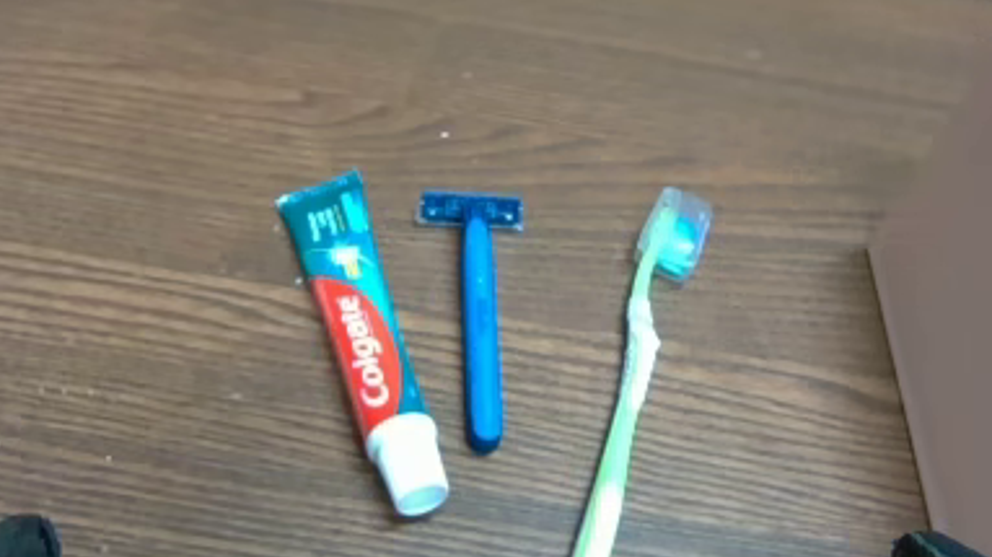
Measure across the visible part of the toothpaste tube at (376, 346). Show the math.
Real size ≈ 2.2 cm
Opposite edges: (336, 361), (402, 337)
Size in the image = sqrt((402 - 336)^2 + (361 - 337)^2) = 70 px
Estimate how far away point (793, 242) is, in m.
0.360
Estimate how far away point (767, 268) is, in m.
0.345
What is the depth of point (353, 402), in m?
0.254
